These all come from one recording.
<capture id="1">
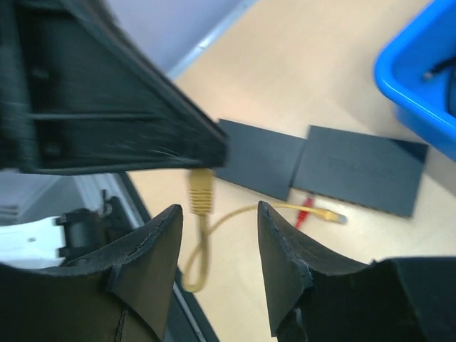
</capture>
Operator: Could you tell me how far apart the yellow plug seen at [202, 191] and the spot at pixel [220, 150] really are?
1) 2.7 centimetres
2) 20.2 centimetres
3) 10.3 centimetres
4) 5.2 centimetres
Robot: 1) 2.7 centimetres
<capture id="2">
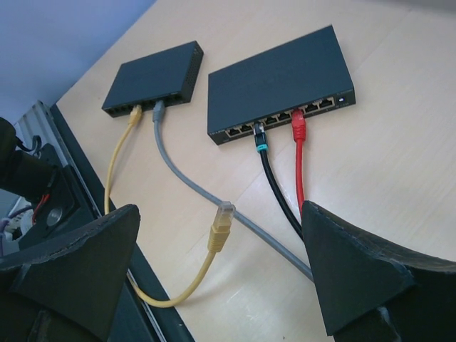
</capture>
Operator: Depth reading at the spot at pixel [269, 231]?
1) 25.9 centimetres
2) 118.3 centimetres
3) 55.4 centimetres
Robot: 1) 25.9 centimetres
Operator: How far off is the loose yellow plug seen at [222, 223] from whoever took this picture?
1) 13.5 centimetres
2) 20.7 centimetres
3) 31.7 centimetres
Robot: 2) 20.7 centimetres
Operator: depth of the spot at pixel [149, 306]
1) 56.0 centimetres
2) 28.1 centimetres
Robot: 2) 28.1 centimetres
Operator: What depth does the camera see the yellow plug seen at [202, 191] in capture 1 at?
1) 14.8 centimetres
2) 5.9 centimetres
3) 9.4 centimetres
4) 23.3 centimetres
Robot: 1) 14.8 centimetres
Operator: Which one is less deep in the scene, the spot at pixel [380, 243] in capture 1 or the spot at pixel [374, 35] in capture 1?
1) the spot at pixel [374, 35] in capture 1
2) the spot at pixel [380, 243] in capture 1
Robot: 2) the spot at pixel [380, 243] in capture 1
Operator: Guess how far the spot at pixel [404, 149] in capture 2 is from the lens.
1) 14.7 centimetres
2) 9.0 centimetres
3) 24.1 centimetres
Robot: 3) 24.1 centimetres
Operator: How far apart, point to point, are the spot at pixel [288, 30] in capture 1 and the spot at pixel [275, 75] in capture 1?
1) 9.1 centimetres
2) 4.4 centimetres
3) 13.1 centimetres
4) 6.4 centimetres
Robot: 1) 9.1 centimetres
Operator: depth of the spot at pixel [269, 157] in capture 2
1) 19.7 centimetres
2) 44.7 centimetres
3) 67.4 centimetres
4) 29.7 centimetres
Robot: 4) 29.7 centimetres
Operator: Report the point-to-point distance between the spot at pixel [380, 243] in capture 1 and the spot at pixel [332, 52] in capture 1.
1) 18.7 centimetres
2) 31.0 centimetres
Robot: 2) 31.0 centimetres
